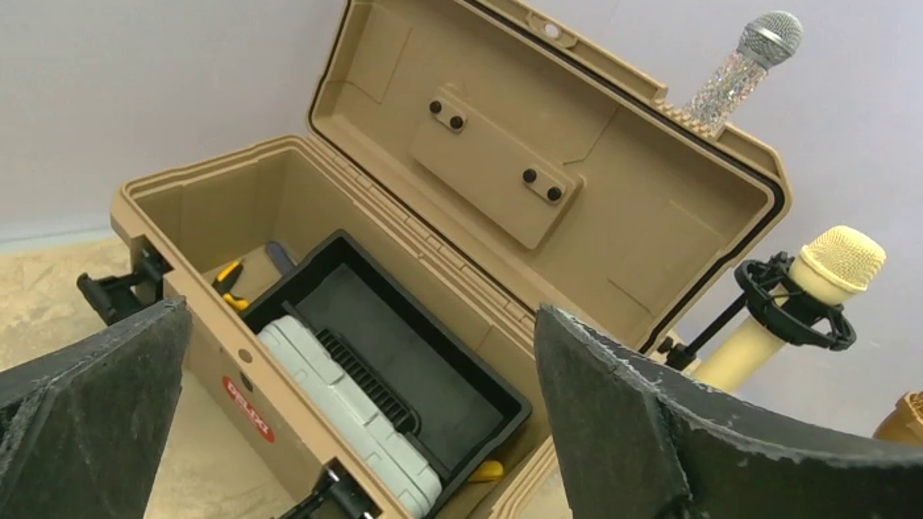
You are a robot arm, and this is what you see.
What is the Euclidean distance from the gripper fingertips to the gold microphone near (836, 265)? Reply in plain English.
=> Measured at the fingertips, my distance to the gold microphone near (836, 265) is 43.4cm.
